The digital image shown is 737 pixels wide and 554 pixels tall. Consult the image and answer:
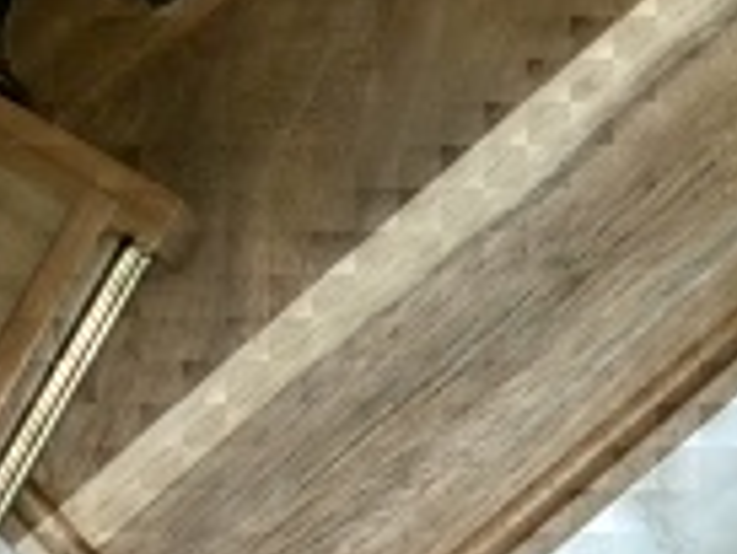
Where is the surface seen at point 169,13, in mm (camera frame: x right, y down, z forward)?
(-53, -71, 442)

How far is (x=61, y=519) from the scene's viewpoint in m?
0.43

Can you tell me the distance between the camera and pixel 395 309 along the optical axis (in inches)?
17.43

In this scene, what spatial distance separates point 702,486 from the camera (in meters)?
0.45

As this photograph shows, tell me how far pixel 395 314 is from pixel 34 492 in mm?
106

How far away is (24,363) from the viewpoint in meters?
0.34

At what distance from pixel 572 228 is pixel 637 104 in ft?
0.12

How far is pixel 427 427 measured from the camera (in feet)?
1.45

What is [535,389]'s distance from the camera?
17.49 inches

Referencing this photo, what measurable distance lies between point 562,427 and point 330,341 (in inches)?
2.49

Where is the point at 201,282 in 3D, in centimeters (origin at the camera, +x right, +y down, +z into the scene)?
(-4.4, 0.2, 44.0)

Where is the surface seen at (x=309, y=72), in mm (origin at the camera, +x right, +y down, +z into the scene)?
(-16, -55, 444)

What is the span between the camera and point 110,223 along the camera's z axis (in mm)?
339

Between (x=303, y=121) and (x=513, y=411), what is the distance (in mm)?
93

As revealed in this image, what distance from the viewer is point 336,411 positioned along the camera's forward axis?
17.35 inches

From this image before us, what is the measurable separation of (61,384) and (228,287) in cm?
7.6

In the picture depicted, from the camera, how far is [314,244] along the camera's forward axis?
0.44 metres

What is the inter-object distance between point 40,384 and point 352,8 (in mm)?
145
